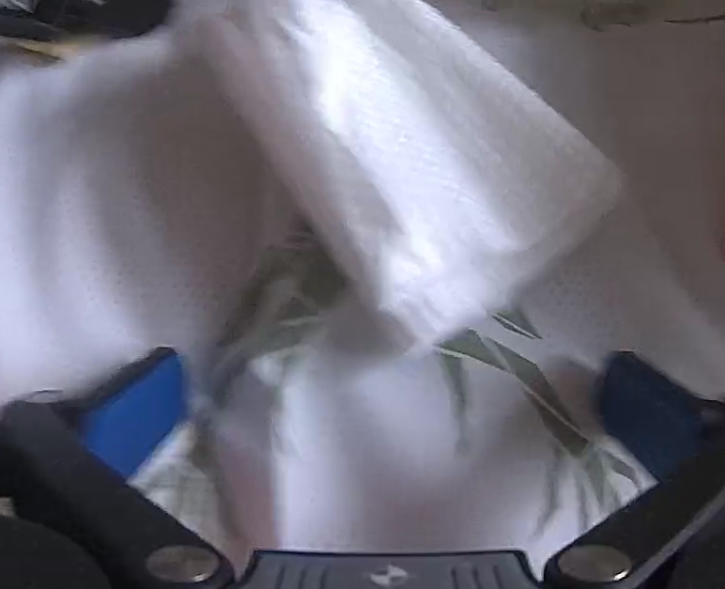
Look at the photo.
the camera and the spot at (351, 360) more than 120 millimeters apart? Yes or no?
Yes.

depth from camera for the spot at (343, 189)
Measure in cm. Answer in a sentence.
The z-distance from the camera to the spot at (343, 189) is 14.9 centimeters.

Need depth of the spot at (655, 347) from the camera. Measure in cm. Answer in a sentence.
The range from the camera to the spot at (655, 347) is 15.9 centimeters.

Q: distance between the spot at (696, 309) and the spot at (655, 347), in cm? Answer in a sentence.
The straight-line distance between the spot at (696, 309) and the spot at (655, 347) is 1.6 centimeters.

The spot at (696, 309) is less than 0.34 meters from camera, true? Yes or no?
Yes.

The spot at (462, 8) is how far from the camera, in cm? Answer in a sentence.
In camera coordinates, the spot at (462, 8) has a depth of 20.7 centimeters.

